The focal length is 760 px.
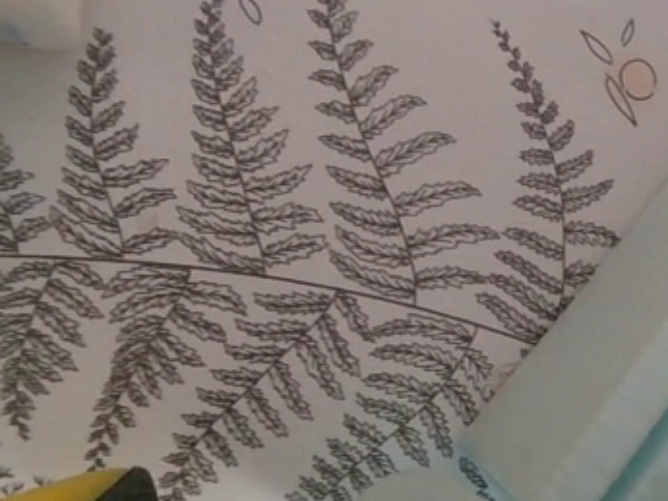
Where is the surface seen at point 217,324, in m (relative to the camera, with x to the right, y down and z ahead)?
(-0.018, 0.011, 0.122)

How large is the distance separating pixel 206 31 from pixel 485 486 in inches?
3.40

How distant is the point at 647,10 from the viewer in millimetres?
128

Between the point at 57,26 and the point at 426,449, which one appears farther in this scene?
the point at 426,449

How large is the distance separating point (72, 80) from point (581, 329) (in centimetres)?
8.7

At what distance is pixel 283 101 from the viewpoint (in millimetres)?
122

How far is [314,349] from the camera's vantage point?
12.4 centimetres

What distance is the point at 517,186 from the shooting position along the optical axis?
12.6 cm

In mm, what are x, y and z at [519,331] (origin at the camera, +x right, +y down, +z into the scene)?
(32, 14, 127)

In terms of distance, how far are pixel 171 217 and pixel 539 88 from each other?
65 mm

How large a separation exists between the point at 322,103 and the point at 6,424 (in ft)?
0.22

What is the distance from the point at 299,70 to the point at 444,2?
0.03 meters

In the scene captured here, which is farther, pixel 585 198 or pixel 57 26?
pixel 585 198

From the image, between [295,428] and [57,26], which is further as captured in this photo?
[295,428]

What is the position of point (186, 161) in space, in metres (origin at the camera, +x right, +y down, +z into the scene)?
(-0.022, -0.014, 0.121)

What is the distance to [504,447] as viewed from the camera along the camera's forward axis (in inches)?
4.36

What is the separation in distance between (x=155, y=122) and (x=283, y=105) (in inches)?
0.77

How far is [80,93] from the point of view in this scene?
119mm

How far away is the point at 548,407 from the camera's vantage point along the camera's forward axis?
0.353 ft

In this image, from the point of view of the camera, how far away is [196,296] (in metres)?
0.12

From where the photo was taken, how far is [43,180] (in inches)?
4.68
